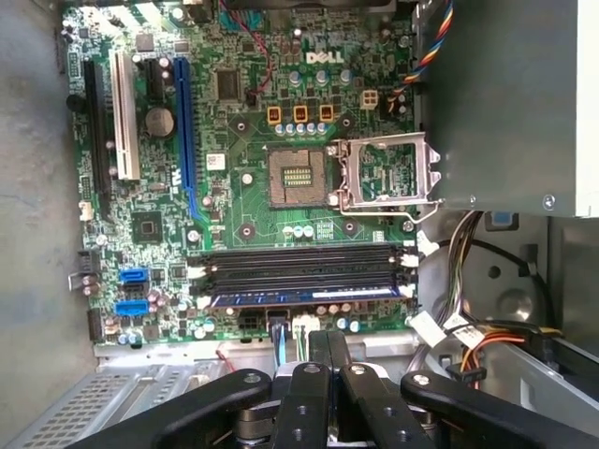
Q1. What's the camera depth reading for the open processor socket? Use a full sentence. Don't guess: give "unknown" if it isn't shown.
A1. In camera coordinates, the open processor socket has a depth of 0.267 m.

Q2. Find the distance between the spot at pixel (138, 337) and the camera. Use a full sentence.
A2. The camera is separated from the spot at pixel (138, 337) by 0.272 m.

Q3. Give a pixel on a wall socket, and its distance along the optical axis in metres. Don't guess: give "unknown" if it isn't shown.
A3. unknown

